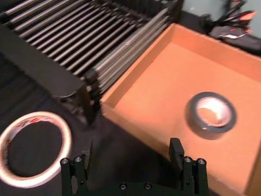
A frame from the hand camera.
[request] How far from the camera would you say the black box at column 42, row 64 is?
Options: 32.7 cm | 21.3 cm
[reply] 21.3 cm
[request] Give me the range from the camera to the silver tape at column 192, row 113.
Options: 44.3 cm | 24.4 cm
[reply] 24.4 cm
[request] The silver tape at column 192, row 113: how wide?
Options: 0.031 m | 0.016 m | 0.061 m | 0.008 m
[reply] 0.061 m
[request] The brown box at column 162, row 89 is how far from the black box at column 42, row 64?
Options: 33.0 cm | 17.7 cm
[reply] 17.7 cm
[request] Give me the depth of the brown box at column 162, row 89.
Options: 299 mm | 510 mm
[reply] 299 mm
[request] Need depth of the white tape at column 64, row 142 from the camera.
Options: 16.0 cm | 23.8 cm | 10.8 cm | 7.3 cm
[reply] 23.8 cm
